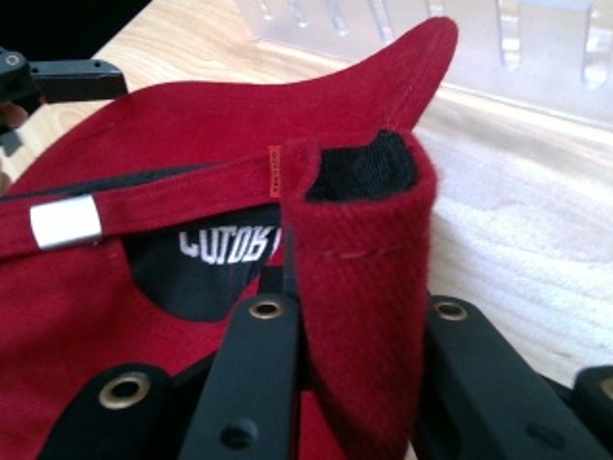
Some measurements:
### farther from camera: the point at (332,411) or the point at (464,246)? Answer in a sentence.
Between the point at (332,411) and the point at (464,246), the one lying at greater depth is the point at (464,246).

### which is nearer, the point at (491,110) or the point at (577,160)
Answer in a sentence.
Looking at the point at (491,110) and the point at (577,160), what sits nearer the lens is the point at (577,160).

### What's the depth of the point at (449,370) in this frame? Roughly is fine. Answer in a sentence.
The point at (449,370) has a depth from the camera of 0.07 m.

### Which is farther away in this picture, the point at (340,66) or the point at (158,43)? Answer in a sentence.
Out of the point at (340,66) and the point at (158,43), the one further from the camera is the point at (158,43).

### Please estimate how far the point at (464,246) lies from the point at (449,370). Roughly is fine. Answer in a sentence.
The point at (464,246) and the point at (449,370) sit about 0.16 m from each other.

